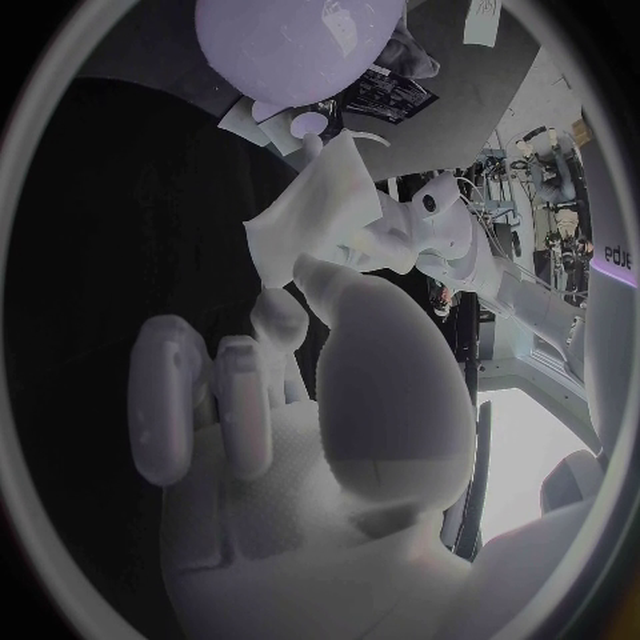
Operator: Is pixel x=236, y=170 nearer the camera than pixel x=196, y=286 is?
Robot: No.
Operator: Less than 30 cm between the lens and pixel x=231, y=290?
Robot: No.
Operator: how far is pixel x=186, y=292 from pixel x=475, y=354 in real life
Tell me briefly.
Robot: They're about 101.3 cm apart.
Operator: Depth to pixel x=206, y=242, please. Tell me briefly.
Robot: Roughly 52.1 cm.
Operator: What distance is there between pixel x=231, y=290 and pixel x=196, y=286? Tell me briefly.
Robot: 14.4 cm
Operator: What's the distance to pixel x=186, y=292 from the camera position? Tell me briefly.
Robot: I'd estimate 46.4 cm.
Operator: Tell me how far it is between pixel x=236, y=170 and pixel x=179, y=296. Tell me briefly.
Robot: approx 48.4 cm
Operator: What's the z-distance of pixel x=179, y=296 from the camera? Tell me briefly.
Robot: 44.5 cm, roughly.
